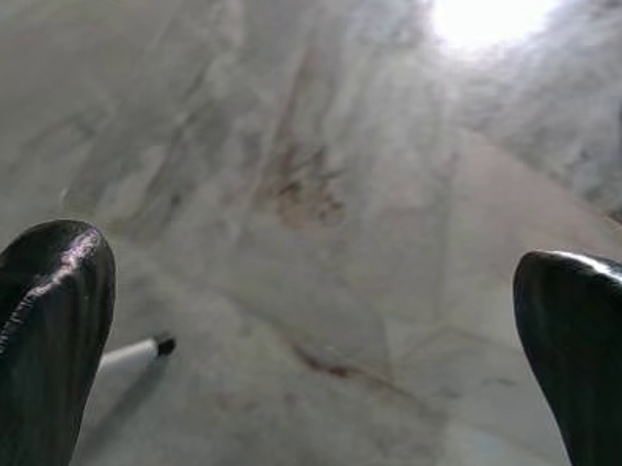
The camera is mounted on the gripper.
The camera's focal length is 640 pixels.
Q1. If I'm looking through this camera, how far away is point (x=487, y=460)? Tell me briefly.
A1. Maybe 78.2 centimetres.

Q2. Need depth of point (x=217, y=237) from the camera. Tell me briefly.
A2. It's roughly 96.9 centimetres from the lens.

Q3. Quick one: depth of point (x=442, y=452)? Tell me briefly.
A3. Roughly 78.8 centimetres from the viewpoint.

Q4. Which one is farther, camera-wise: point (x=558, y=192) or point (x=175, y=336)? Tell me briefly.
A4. Point (x=558, y=192) is the farther one.

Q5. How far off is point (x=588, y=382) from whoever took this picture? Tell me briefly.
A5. 8.6 centimetres from the camera.

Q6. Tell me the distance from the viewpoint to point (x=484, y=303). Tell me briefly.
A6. Estimated at 90.1 centimetres.

